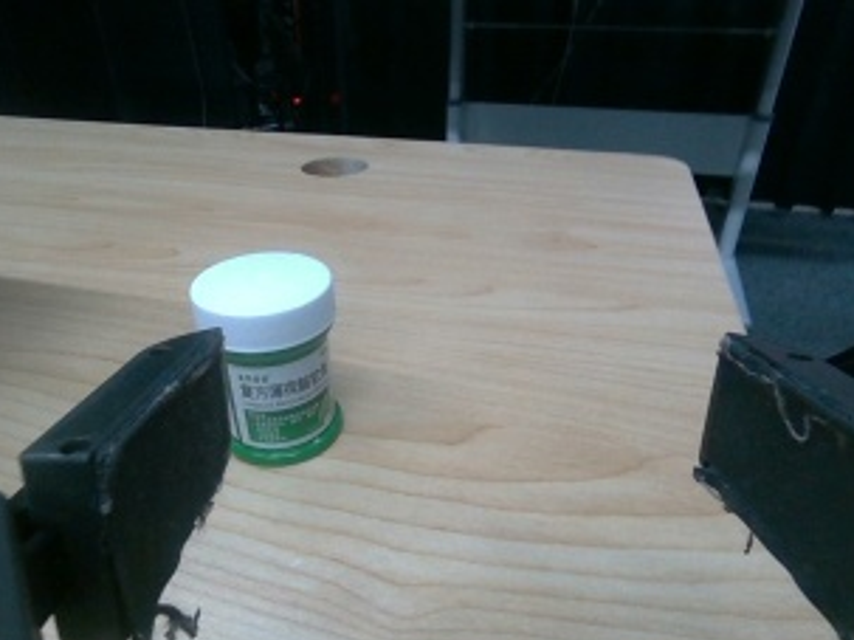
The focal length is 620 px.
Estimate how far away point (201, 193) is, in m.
0.41
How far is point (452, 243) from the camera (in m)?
0.33
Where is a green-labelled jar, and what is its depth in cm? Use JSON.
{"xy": [263, 294], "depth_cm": 17.0}
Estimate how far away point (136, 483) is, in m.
0.07
